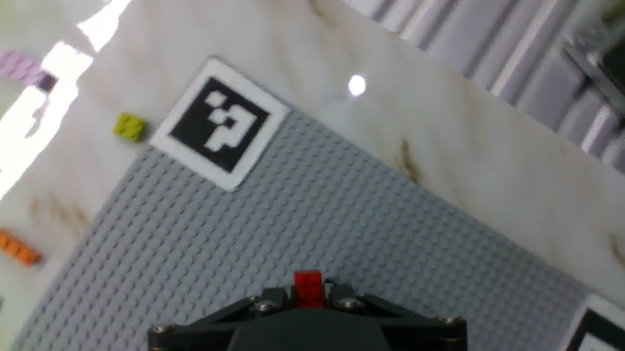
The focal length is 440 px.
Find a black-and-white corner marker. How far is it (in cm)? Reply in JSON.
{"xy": [220, 126], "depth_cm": 30.0}
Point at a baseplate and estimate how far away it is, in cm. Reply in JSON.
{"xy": [187, 244], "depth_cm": 29.1}
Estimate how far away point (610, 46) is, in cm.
32.3
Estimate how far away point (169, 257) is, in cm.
29.0
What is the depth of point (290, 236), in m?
0.30
